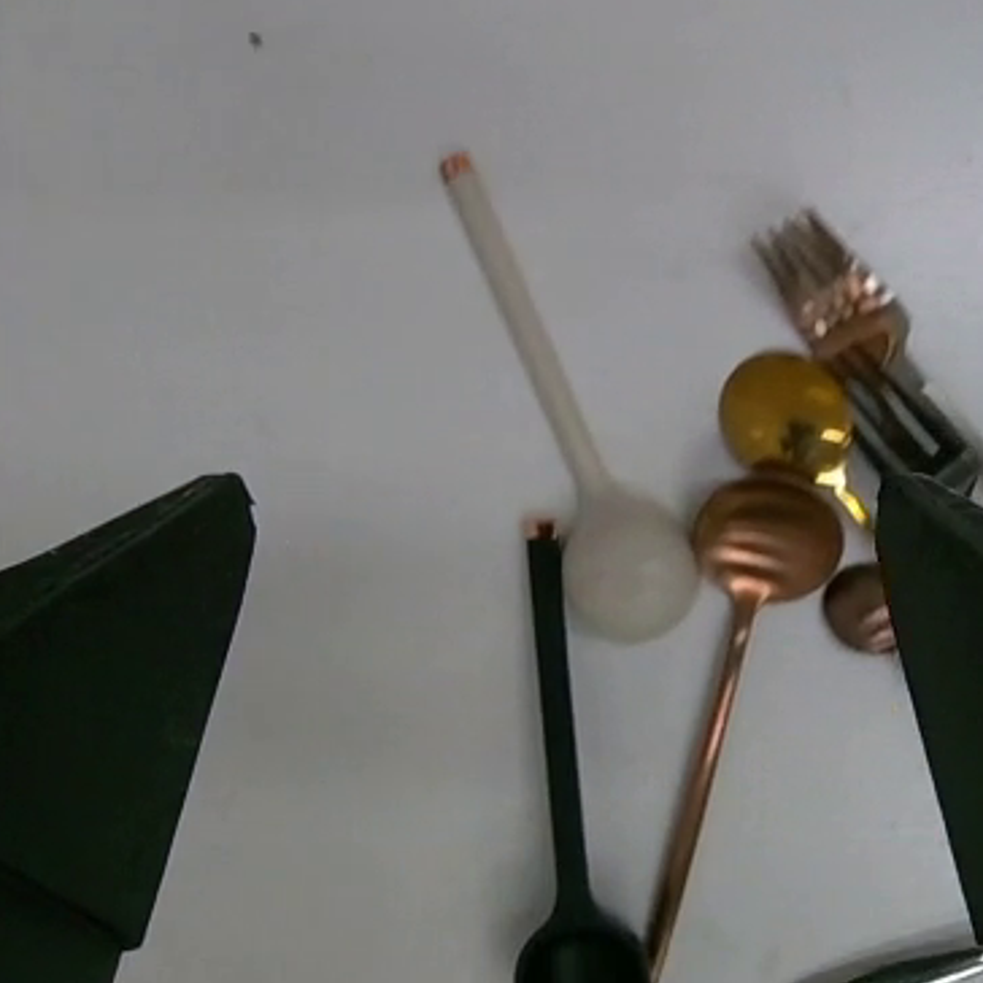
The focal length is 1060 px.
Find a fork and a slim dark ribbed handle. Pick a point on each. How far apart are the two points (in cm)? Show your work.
Fork: at (849, 314), depth ≈ 35.0 cm
Slim dark ribbed handle: at (544, 549), depth ≈ 35.9 cm
Gap in the image plane ≈ 12.9 cm
Depth gap = 35.9 − 35.0 = 0.9 cm
Distance = √(gap in the image plane² + depth gap²) = √(12.9² + 0.9²) = 12.9 cm
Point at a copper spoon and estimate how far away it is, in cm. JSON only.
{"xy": [765, 536], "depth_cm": 33.9}
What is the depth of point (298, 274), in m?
0.371
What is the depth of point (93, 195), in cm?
37.7
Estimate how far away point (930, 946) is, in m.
0.357
